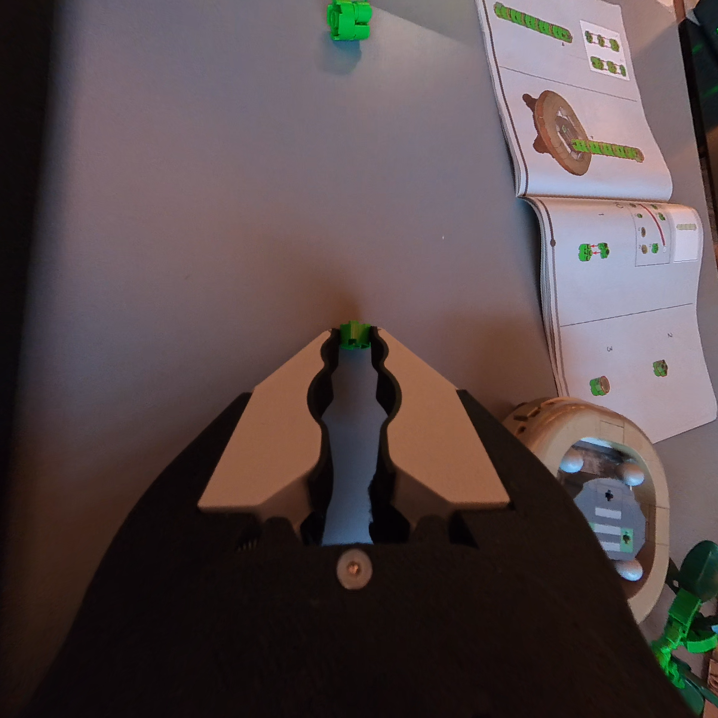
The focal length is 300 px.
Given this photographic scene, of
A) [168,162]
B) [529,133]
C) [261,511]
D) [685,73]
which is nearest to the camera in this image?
[261,511]

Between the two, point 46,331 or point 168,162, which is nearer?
point 46,331

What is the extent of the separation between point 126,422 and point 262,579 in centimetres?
10.9

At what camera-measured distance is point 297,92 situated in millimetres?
165

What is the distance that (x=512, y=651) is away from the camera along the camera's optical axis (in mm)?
41

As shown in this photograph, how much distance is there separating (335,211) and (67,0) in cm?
14.3

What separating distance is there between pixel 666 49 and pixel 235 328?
0.500 metres

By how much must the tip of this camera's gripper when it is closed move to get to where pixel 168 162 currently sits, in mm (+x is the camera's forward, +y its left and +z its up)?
(-14, 87, 78)

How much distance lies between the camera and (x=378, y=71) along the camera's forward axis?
185mm

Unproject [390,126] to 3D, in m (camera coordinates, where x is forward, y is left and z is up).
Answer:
(0.183, -0.019, 0.141)

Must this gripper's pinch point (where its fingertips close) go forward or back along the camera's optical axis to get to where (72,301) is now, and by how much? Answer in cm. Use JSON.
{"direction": "back", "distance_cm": 3.2}

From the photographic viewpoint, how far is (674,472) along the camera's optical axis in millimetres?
232

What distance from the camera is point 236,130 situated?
0.498ft

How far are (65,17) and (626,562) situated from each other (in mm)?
343

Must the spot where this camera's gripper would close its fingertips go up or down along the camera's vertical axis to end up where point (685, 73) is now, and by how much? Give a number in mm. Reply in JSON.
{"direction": "up", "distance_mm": 296}

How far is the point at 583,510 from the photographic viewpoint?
4.99 inches

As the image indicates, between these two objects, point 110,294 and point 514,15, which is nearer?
point 110,294

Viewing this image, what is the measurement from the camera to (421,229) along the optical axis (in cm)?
18.2

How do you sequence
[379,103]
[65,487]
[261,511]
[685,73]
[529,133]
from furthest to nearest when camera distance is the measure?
[685,73]
[529,133]
[379,103]
[65,487]
[261,511]

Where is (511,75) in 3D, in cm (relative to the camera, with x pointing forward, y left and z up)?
(22.2, -11.2, 20.9)

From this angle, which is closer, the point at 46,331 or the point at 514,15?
the point at 46,331

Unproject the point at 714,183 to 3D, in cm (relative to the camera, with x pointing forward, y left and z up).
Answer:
(30.7, -36.2, 17.9)

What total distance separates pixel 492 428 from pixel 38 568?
0.165 metres

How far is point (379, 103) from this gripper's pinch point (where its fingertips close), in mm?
145

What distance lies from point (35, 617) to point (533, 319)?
278mm

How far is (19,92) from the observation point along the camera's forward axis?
0.113 m

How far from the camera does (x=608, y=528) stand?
0.425 feet
